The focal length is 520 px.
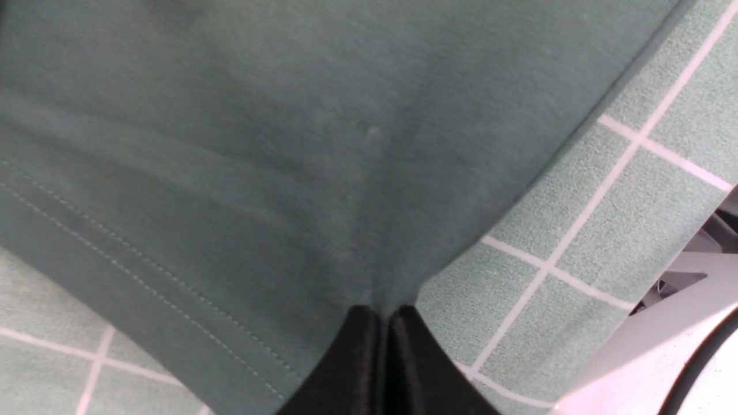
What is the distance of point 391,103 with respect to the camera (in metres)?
0.151

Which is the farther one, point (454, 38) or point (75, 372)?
point (75, 372)

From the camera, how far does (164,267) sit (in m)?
0.164

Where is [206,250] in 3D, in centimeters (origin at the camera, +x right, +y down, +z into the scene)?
(-5.2, 1.1, 16.3)

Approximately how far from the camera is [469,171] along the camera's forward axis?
15.5 centimetres

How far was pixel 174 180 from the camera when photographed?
15.7cm

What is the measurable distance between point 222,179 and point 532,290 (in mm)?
105

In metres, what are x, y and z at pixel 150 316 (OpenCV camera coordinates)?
(-0.070, 0.032, 0.165)

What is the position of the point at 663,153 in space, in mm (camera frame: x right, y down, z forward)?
(87, -18, 156)

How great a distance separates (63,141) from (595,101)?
0.154 metres

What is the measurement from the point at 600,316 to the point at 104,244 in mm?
161

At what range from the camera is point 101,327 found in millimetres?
170

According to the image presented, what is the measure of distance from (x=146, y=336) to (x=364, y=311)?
9.1 cm

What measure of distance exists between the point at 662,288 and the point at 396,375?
182 millimetres

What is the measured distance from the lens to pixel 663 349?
20.8 cm

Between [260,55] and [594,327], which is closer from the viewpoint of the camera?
[260,55]

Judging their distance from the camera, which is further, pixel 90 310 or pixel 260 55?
pixel 90 310

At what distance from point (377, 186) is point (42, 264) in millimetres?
105

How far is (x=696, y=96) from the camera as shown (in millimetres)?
150

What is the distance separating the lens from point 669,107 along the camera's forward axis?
0.496 ft

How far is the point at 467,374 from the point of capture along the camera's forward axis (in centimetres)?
18.1
